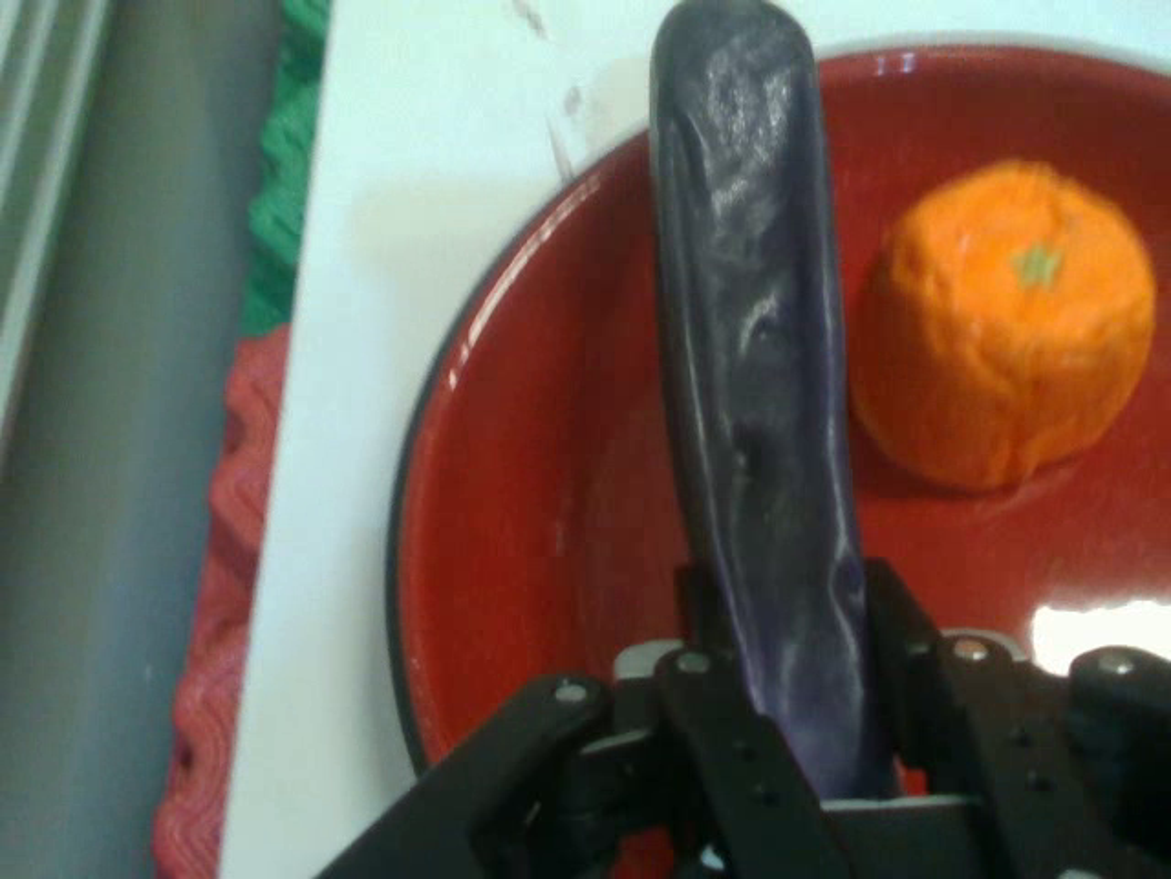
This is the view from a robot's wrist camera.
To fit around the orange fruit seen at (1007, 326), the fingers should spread 6.2 centimeters.
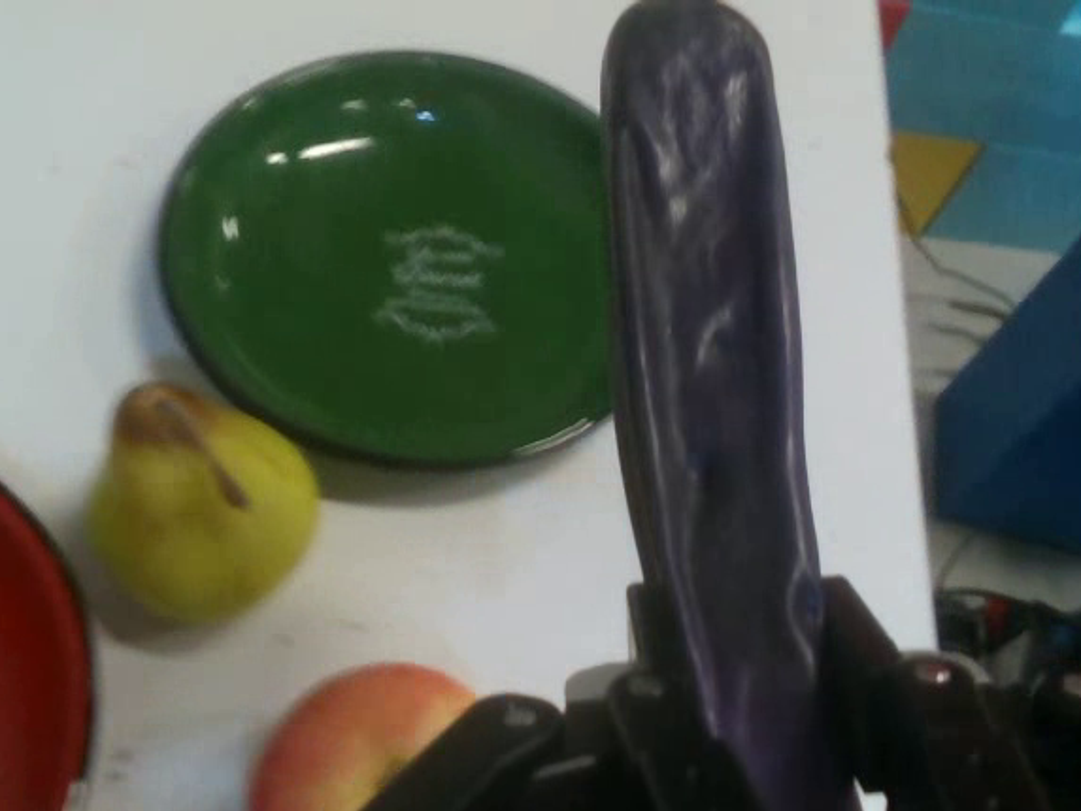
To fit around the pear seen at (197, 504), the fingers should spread 7.2 centimeters.
